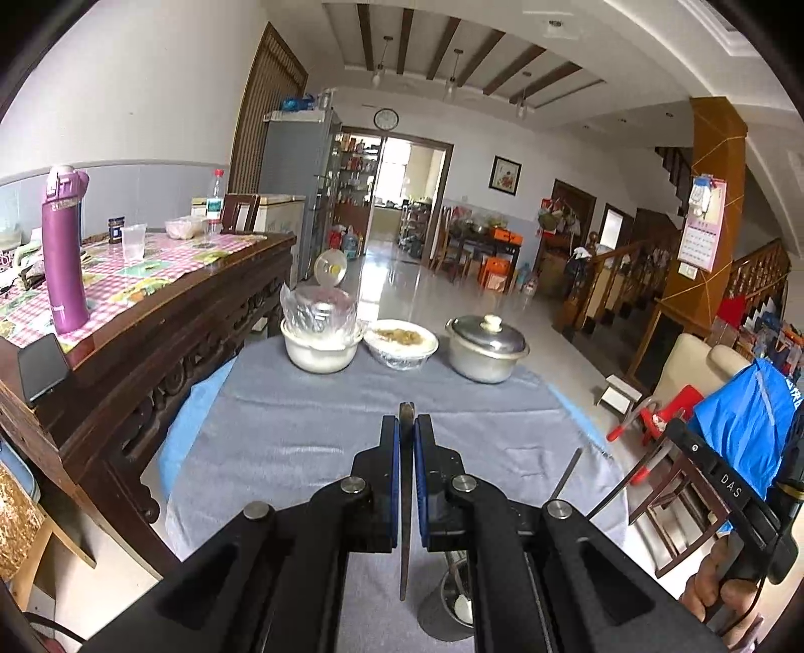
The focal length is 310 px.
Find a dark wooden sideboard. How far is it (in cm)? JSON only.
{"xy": [210, 320], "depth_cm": 53.0}
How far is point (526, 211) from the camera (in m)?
4.47
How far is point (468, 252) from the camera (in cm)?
445.3
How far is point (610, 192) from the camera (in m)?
4.22
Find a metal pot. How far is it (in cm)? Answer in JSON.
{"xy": [487, 347], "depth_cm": 68.7}
